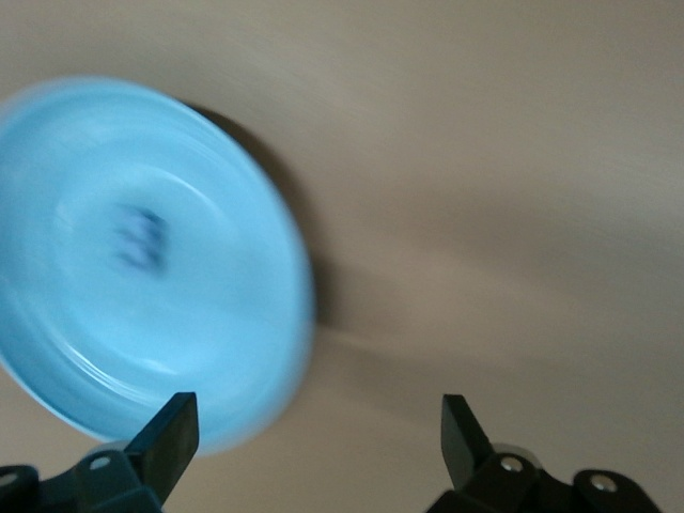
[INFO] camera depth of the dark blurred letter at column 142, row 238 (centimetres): 21
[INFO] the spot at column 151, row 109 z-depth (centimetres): 19
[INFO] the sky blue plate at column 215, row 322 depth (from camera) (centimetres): 23
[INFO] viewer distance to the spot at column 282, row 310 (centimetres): 21
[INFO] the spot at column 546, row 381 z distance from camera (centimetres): 21
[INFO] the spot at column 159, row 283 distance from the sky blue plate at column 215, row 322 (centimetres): 4
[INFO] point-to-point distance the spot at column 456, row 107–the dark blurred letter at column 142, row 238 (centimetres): 17
